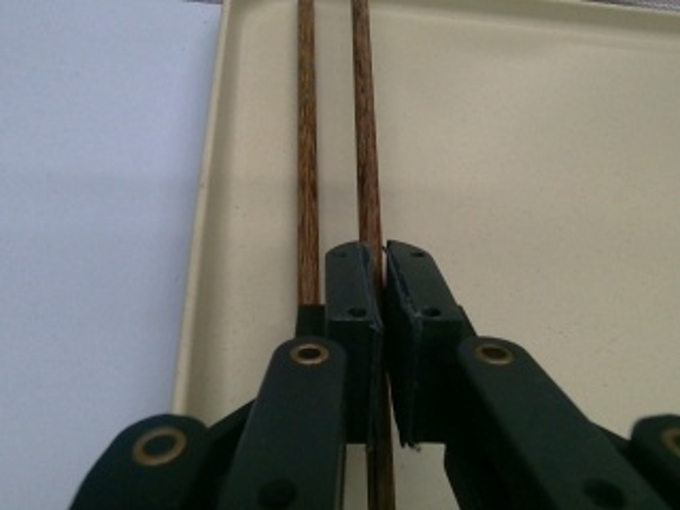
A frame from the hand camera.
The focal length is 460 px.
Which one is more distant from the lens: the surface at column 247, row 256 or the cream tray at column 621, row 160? cream tray at column 621, row 160
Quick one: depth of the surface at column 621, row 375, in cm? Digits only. 13.3
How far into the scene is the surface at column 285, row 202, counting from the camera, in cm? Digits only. 14.8
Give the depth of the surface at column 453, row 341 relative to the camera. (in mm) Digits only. 77
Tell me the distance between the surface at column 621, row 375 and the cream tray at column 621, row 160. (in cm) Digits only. 9.6
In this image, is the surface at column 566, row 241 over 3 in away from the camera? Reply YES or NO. YES
